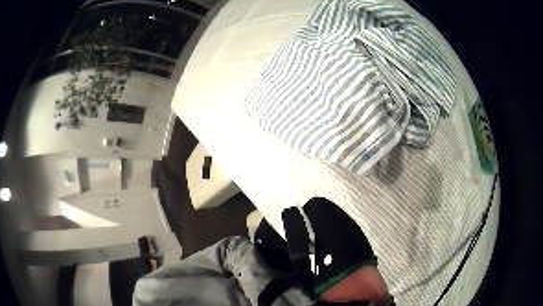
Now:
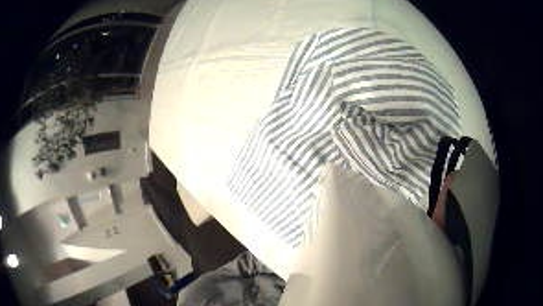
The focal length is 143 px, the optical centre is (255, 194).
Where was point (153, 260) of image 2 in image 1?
[143, 241]
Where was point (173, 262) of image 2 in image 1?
[163, 249]
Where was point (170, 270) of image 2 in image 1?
[157, 255]
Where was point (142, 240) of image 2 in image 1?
[138, 220]
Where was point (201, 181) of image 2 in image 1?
[213, 118]
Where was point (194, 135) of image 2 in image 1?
[219, 76]
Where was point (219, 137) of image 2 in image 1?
[245, 68]
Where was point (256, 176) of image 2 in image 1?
[278, 77]
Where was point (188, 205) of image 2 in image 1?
[193, 183]
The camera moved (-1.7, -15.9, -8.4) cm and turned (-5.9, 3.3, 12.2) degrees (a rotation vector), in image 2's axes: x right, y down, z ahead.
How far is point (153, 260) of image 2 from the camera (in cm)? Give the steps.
In image 1: (143, 241)
Lens distortion: too large to triangulate
Depth by eye ~ 196.3 cm
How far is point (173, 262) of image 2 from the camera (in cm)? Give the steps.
In image 1: (163, 249)
Lens distortion: too large to triangulate
Depth by eye ~ 213.2 cm
